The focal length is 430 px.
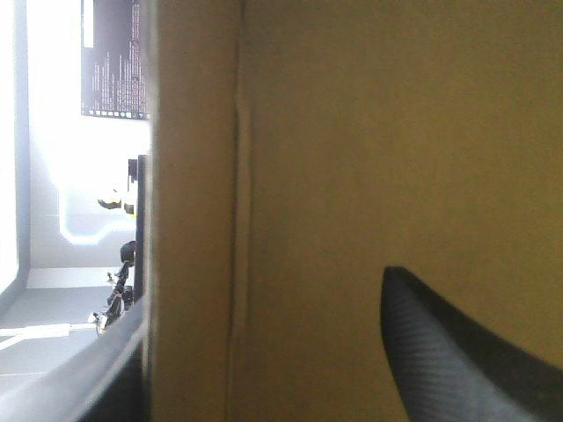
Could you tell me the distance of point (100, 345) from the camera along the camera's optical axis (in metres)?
0.08

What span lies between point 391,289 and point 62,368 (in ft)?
0.24

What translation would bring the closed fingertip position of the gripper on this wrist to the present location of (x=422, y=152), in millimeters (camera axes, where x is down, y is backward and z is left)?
(-44, -25, -47)

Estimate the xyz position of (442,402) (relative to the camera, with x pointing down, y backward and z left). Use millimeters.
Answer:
(39, -81, -30)

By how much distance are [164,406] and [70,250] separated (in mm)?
3673

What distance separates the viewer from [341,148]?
0.14 meters

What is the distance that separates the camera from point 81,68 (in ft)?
9.96

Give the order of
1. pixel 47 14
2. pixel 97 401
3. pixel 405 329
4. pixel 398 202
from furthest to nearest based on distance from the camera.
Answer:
pixel 47 14 → pixel 398 202 → pixel 405 329 → pixel 97 401

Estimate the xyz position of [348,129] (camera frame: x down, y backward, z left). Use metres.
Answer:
(-0.019, -0.136, -0.022)

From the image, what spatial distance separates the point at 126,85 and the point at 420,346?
332.0 cm

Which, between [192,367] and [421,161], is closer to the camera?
[192,367]

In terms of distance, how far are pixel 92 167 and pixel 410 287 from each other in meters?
3.46

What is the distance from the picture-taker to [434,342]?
0.279 feet

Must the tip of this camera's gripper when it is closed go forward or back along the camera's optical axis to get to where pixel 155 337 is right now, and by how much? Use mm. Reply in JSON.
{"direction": "back", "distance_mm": 37}

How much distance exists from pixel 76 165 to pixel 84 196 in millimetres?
242

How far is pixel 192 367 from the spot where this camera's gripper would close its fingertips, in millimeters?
37

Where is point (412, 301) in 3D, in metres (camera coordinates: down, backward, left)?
(0.025, -0.096, -0.030)

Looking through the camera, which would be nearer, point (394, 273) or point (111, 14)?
point (394, 273)

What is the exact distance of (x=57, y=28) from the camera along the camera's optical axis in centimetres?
299.3

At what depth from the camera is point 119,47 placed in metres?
3.06

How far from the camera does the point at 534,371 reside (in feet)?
0.23

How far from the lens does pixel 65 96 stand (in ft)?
10.18

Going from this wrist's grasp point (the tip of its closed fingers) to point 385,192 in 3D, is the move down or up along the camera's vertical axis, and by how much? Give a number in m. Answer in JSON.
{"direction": "up", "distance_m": 0.031}

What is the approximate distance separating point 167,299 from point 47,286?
3.77m

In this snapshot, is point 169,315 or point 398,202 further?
point 398,202

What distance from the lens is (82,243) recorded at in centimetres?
338.7

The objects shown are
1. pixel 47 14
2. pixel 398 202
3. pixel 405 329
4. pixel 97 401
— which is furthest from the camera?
pixel 47 14
